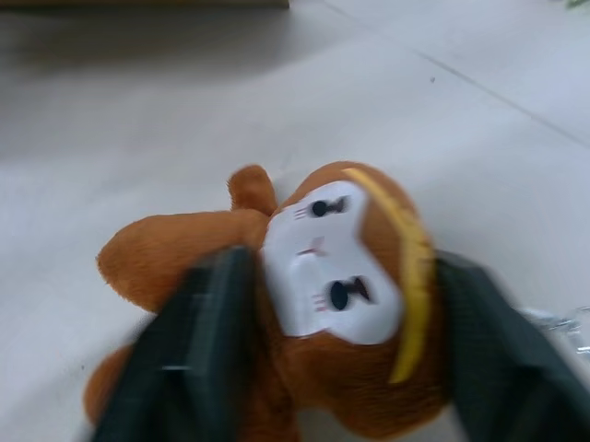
What is the distance between the camera and the surface at (399, 248)? No need to be exact.

84 mm.

What is the distance between the camera and the monkey at (332, 267)? No need to be exact.

86 mm.

What is the distance between the camera and the surface at (320, 294)? No need to be exact.

83 mm.

What is the distance between the camera and the surface at (445, 400)? No need to be exact.

77 mm.

What is the distance between the camera and the surface at (324, 191)? No need to be exact.

103 mm.

What is the distance between the camera and the surface at (243, 234)? No need to be exact.

102 mm.

What's nearer the camera in this picture, the surface at (224, 242) or the surface at (246, 396)?

The surface at (246, 396).

what is distance between the monkey at (332, 267) and the surface at (246, 396)
No need to be exact.

34 mm.

